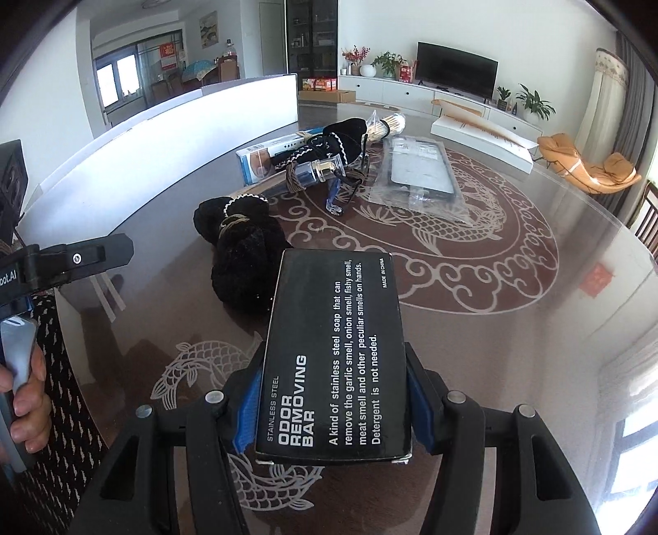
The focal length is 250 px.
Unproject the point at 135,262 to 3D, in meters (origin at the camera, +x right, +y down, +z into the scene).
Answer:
(-0.182, -0.019, 0.182)

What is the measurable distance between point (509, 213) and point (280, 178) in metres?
0.248

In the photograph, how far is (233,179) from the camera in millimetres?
265

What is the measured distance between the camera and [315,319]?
105mm

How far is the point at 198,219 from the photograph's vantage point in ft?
0.555

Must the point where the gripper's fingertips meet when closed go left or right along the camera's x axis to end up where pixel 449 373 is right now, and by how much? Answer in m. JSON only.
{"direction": "right", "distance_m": 0.065}

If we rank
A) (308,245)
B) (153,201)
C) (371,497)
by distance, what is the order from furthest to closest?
(153,201) > (308,245) > (371,497)

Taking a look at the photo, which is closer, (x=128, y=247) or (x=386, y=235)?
(x=128, y=247)

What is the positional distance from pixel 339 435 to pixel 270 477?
2.17 inches

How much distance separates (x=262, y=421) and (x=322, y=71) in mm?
3669

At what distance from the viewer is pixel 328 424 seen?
0.077 metres

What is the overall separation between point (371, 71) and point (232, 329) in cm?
327.4

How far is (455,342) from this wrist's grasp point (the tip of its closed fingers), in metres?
0.073

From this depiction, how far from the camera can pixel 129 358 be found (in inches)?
4.94

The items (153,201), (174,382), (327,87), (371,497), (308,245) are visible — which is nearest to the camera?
(371,497)

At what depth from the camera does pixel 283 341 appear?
9.8 cm

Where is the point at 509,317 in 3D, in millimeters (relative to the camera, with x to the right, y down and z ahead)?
(125, 24, 148)

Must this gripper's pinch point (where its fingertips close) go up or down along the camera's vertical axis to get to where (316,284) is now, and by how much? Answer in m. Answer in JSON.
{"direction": "up", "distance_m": 0.036}

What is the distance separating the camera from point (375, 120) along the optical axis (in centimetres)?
30.1

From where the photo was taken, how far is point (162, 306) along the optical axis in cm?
15.3

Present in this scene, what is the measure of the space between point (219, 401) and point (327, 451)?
0.039m

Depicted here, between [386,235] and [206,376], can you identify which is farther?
[386,235]

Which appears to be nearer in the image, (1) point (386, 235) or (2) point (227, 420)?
(2) point (227, 420)

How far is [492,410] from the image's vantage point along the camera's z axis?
0.221 ft

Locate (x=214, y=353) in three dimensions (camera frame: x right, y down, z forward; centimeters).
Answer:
(-6.9, 4.1, 13.4)

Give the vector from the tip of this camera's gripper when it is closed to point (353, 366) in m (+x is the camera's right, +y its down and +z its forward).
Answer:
(0.006, -0.005, -0.037)

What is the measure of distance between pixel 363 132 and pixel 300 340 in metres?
0.219
